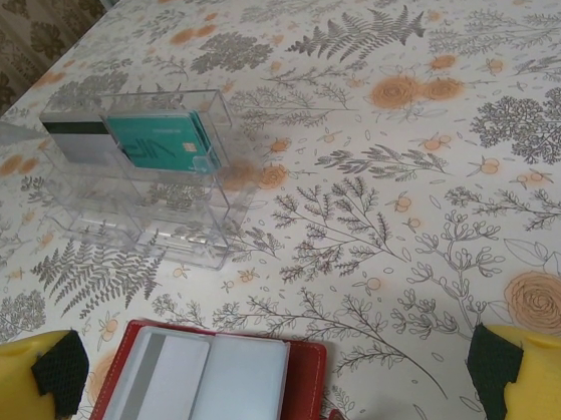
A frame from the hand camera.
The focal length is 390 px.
> Report the point-to-point distance between point <314, 119> and point <320, 47>. Answer in centimeters.
12.1
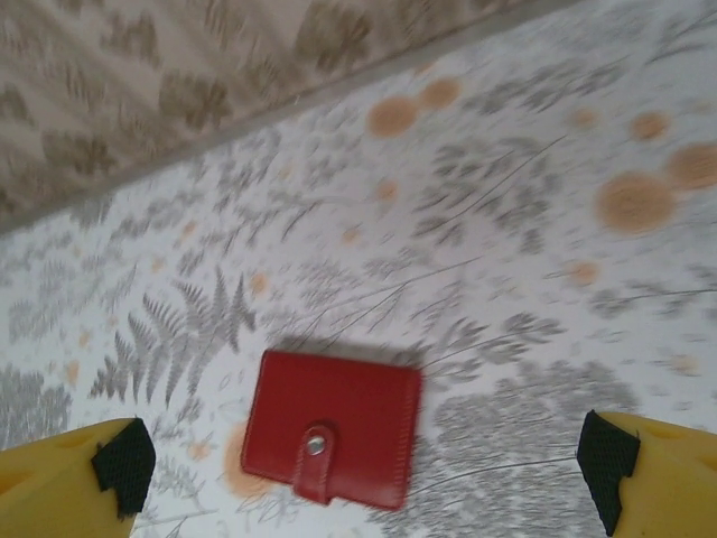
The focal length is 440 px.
> Report the point-to-point distance between point <76, 165> and point <133, 481>. Answer in centimeters.
46.5
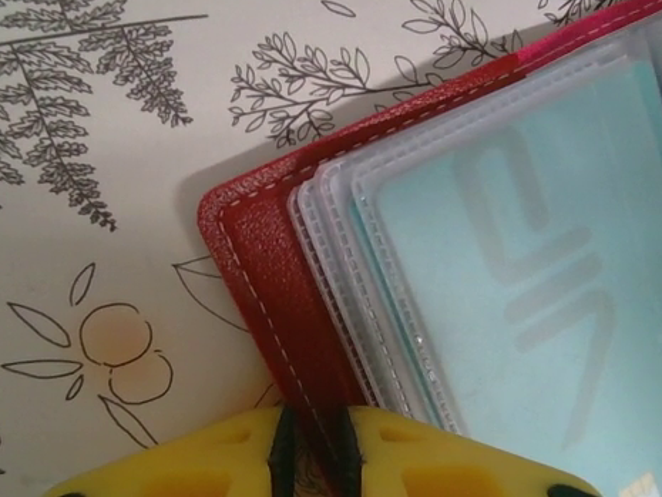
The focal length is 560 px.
> Report the point-to-point distance between point <521, 218> and point <118, 241>. Answer in centimeters.
6.3
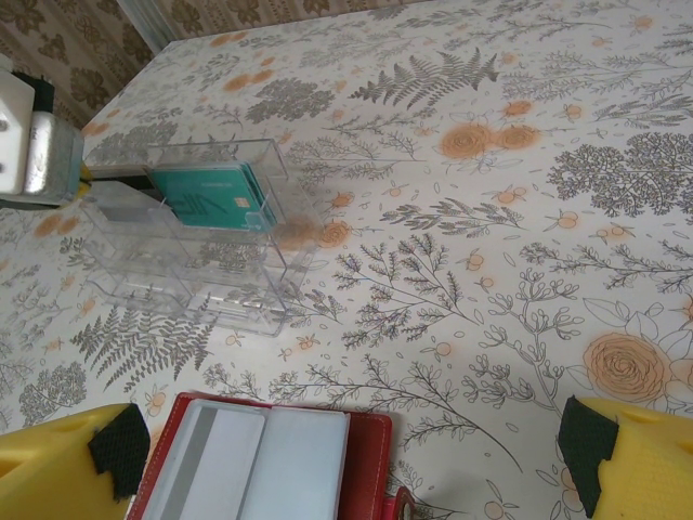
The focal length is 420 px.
> Report the point-to-point distance between point <532, 483> and point <538, 121>. Answer in centimeters.
27.7
